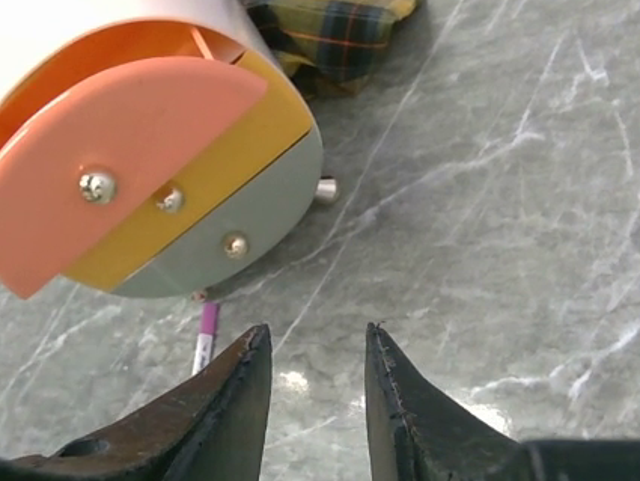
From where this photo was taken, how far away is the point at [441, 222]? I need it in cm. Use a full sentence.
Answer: The z-distance from the camera to the point at [441, 222] is 46.3 cm.
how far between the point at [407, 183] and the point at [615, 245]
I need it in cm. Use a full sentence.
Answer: A string stretched from the point at [407, 183] to the point at [615, 245] would measure 17.3 cm.
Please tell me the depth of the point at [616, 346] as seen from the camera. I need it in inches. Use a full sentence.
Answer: Relative to the camera, the point at [616, 346] sits at a depth of 14.1 in.
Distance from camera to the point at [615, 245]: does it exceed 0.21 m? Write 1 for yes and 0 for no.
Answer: 1
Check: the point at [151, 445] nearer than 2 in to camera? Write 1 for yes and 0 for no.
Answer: 0
